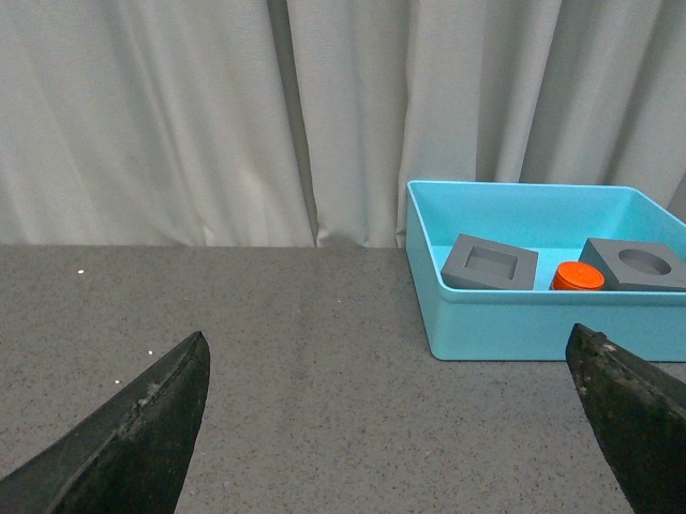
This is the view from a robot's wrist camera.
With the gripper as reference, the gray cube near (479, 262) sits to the right.
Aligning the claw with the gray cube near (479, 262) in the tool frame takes 141 millimetres to the right and 168 millimetres down.
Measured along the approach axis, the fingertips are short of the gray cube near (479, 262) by 329 millimetres.
